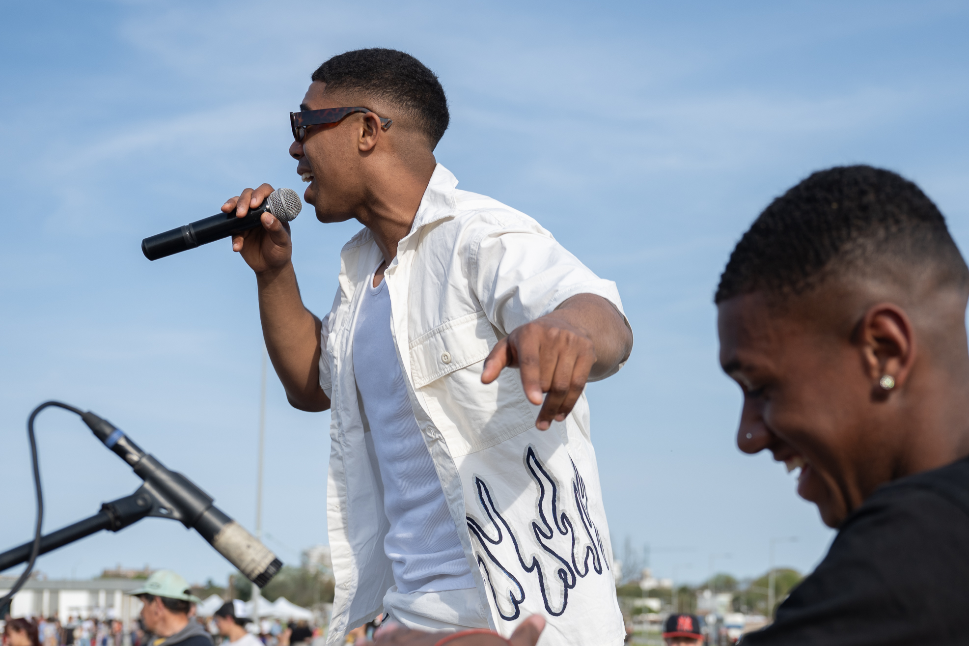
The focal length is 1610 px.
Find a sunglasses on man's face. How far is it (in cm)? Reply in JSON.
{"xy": [325, 120], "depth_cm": 228.6}
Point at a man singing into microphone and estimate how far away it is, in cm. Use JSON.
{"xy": [442, 414], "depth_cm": 218.3}
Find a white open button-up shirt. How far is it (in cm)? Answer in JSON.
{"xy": [476, 428], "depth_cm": 216.8}
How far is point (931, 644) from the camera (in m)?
1.310
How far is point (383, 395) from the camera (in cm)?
231.8
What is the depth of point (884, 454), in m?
1.451
